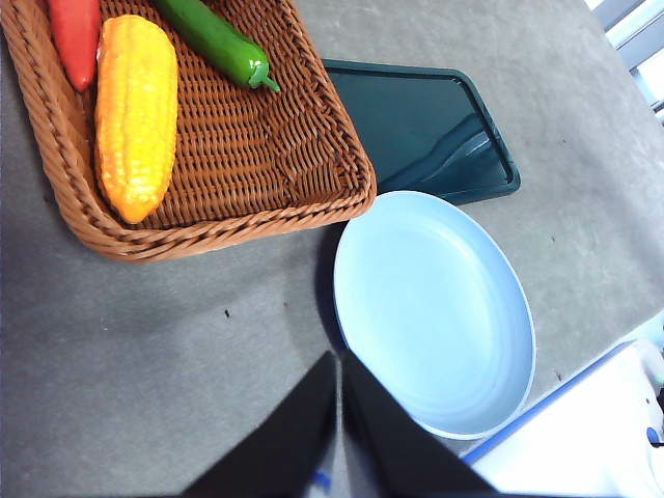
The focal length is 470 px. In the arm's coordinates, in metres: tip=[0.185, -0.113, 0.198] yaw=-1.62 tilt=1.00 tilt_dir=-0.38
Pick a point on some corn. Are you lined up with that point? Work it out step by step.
Corn: at (136, 113)
Going straight down, the gripper lands at: (189, 461)
Error right in the image: about -0.072 m
Error up in the image: about 0.167 m
Image right, in the arm's axes = (cos(yaw), sin(yaw)) = (cos(-1.62), sin(-1.62)) = (-0.049, -0.999)
Image up, in the arm's axes = (-sin(yaw), cos(yaw)) = (0.999, -0.049)
Move = error right * image right + error up * image up = -0.072 * (-0.049, -0.999) + 0.167 * (0.999, -0.049) = (0.170, 0.064) m
New position = tip + move = (0.185, -0.113) + (0.170, 0.064) = (0.355, -0.049) m
Distance to move = sqrt(0.170^2 + 0.064^2) = 0.182 m
Lined up (within 0.02 m)? 0.182 >= 0.02, so no
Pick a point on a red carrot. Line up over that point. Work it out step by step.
Red carrot: at (76, 35)
Going straight down, the gripper lands at: (189, 461)
Error right in the image: about -0.119 m
Error up in the image: about 0.227 m
Image right, in the arm's axes = (cos(yaw), sin(yaw)) = (cos(-1.62), sin(-1.62)) = (-0.049, -0.999)
Image up, in the arm's axes = (-sin(yaw), cos(yaw)) = (0.999, -0.049)
Move = error right * image right + error up * image up = -0.119 * (-0.049, -0.999) + 0.227 * (0.999, -0.049) = (0.233, 0.108) m
New position = tip + move = (0.185, -0.113) + (0.233, 0.108) = (0.418, -0.005) m
Distance to move = sqrt(0.233^2 + 0.108^2) = 0.257 m
Lined up before the move (within 0.02 m)? 0.257 >= 0.02, so no
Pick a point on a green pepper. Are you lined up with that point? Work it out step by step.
Green pepper: at (219, 43)
Going straight down, the gripper lands at: (189, 461)
Error right in the image: about -0.036 m, ignoring height (the point only appears right of the landing spot because of the viewpoint)
Error up in the image: about 0.273 m
Image right, in the arm's axes = (cos(yaw), sin(yaw)) = (cos(-1.62), sin(-1.62)) = (-0.049, -0.999)
Image up, in the arm's axes = (-sin(yaw), cos(yaw)) = (0.999, -0.049)
Move = error right * image right + error up * image up = -0.036 * (-0.049, -0.999) + 0.273 * (0.999, -0.049) = (0.274, 0.023) m
New position = tip + move = (0.185, -0.113) + (0.274, 0.023) = (0.459, -0.090) m
Distance to move = sqrt(0.274^2 + 0.023^2) = 0.275 m
Lined up (within 0.02 m)? 0.275 >= 0.02, so no
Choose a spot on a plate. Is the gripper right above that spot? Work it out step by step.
Plate: at (436, 312)
Going straight down, the gripper lands at: (189, 461)
Error right in the image: about 0.184 m
Error up in the image: about 0.127 m
Image right, in the arm's axes = (cos(yaw), sin(yaw)) = (cos(-1.62), sin(-1.62)) = (-0.049, -0.999)
Image up, in the arm's axes = (-sin(yaw), cos(yaw)) = (0.999, -0.049)
Move = error right * image right + error up * image up = 0.184 * (-0.049, -0.999) + 0.127 * (0.999, -0.049) = (0.118, -0.190) m
New position = tip + move = (0.185, -0.113) + (0.118, -0.190) = (0.303, -0.303) m
Distance to move = sqrt(0.118^2 + (-0.190)^2) = 0.224 m
Lined up (within 0.02 m)? 0.224 >= 0.02, so no
